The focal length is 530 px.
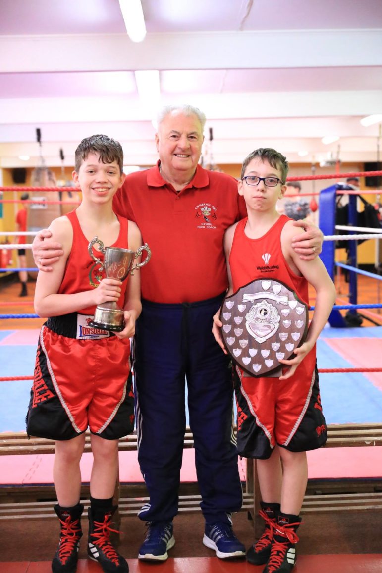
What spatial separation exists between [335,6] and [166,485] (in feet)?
12.6

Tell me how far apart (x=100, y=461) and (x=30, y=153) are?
9768mm

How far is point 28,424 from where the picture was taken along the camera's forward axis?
5.28 feet

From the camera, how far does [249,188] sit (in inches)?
63.6

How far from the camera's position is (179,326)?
5.61 ft

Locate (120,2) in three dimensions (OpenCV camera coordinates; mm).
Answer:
(-451, -1807, 3398)

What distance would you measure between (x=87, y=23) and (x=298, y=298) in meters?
3.74

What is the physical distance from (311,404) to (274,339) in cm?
24

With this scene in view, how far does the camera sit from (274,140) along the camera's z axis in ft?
33.7

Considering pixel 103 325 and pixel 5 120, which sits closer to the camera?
pixel 103 325

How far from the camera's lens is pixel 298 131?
849 cm

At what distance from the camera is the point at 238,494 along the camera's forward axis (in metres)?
1.81

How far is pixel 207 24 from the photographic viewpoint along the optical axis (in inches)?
175

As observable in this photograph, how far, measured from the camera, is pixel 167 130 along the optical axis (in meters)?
1.69

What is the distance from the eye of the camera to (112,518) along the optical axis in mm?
1848

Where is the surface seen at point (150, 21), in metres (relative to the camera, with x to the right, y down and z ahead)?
(-0.33, -2.18, 4.39)

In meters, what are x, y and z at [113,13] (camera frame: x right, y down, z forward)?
(-0.60, -2.12, 4.15)

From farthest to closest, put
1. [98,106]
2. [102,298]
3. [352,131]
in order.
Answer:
[352,131]
[98,106]
[102,298]

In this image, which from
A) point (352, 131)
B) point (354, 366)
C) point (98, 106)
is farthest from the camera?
point (352, 131)

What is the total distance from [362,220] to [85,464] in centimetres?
441

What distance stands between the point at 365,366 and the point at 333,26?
2886 millimetres

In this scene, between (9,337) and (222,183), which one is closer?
(222,183)
